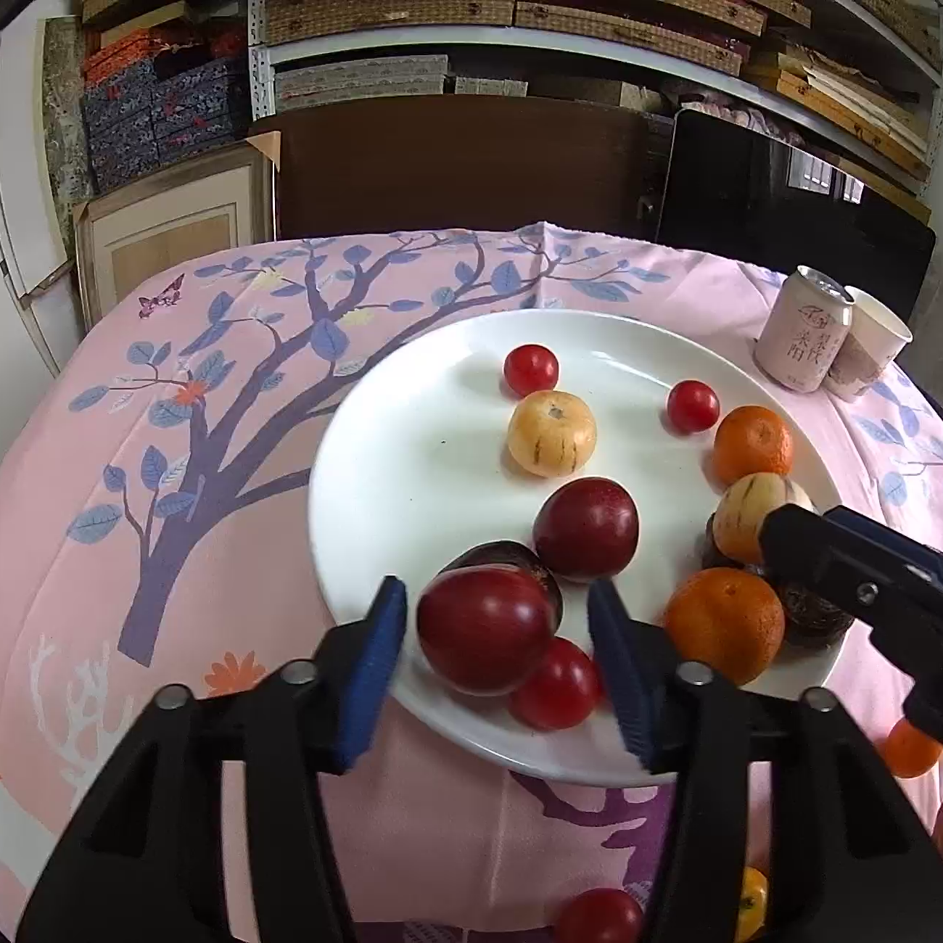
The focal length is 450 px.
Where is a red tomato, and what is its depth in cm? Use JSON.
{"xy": [532, 368], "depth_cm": 23.3}
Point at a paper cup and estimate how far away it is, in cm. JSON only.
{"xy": [866, 348], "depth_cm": 25.3}
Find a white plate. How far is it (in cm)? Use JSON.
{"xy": [415, 479], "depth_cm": 20.7}
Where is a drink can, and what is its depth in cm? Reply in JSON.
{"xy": [810, 319], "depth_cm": 25.0}
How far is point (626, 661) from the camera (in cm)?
8.1
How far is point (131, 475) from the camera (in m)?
0.200
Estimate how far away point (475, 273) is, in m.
0.348
